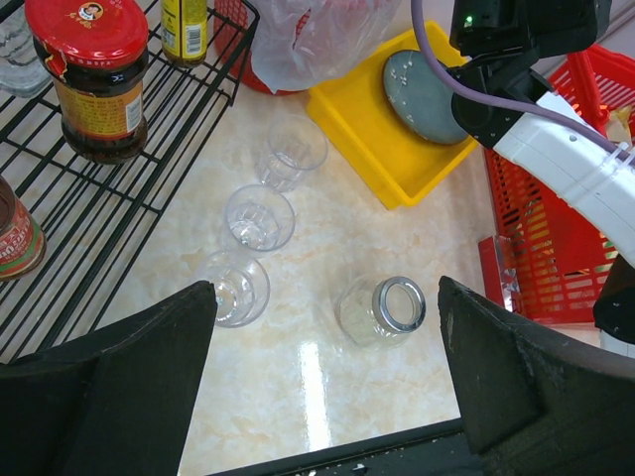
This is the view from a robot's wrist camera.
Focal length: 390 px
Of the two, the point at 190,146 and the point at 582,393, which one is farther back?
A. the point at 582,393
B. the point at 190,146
B.
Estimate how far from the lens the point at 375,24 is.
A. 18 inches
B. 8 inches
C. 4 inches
A.
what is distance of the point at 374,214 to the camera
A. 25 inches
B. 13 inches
A.
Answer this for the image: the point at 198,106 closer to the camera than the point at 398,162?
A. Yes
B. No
A.
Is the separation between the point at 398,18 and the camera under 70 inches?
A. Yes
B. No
A.
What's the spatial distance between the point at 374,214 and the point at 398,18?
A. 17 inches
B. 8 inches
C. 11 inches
A.
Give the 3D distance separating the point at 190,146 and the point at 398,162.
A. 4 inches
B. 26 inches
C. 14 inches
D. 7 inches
C.
